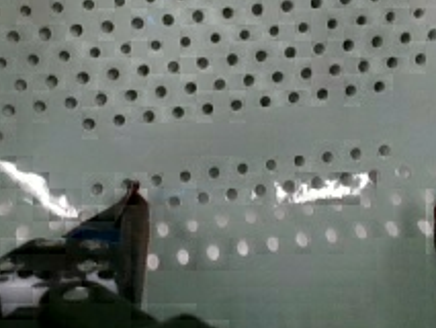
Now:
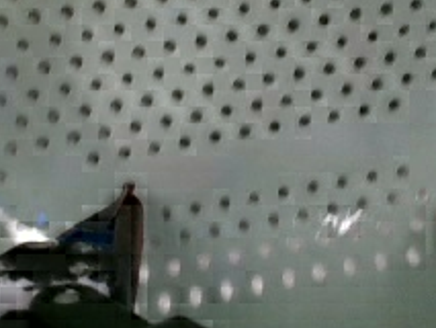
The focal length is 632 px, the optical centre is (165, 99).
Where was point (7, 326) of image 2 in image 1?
on the gripper
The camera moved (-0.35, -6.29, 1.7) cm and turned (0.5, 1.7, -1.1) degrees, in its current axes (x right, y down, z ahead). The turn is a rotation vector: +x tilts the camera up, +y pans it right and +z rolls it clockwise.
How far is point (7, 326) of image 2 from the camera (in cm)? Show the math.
Match in image 1: it moves with the camera, so can't triangulate
Depth by eye: about 10.3 cm
